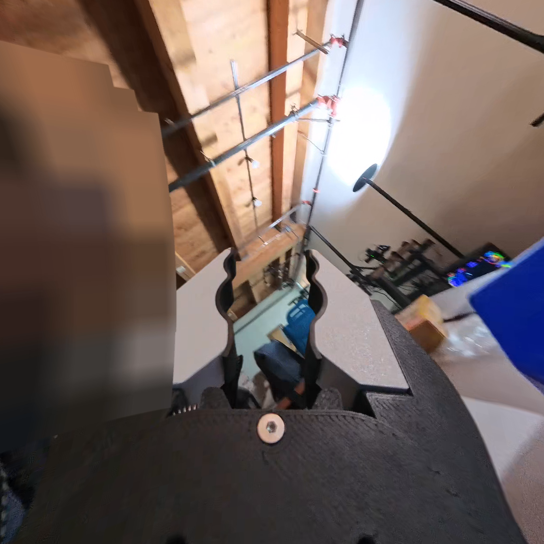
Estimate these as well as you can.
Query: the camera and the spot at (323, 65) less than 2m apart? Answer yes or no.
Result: no
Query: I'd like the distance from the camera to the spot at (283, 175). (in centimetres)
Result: about 397.5cm
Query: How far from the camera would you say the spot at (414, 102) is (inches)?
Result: about 89.7in
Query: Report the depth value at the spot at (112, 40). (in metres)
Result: about 1.734m
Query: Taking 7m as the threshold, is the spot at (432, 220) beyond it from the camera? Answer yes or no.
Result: no
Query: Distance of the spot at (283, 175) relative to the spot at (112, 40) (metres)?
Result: about 2.648m
